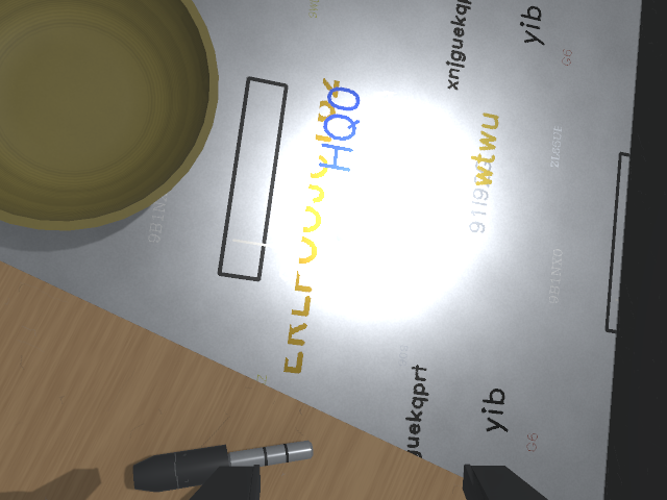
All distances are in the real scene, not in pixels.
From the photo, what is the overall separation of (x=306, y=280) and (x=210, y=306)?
0.122 feet

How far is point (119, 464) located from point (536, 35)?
23.5cm

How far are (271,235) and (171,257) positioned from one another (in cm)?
3.7

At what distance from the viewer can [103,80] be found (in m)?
0.225

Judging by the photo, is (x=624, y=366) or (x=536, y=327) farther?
(x=624, y=366)

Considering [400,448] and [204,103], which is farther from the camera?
[400,448]

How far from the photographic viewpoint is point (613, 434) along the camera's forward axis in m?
0.665

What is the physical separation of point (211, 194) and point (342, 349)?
0.249ft

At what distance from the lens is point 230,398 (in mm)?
229

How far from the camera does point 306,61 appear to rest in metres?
0.248

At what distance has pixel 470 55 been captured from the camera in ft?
0.870

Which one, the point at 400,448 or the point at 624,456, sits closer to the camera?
the point at 400,448

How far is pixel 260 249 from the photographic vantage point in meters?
0.237

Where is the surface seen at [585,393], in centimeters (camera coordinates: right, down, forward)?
(10.1, 5.8, 26.4)

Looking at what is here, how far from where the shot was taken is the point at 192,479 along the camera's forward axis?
0.212 metres

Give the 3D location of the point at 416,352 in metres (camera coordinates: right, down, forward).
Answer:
(0.032, 0.039, 0.248)

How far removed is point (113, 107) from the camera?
0.225 metres
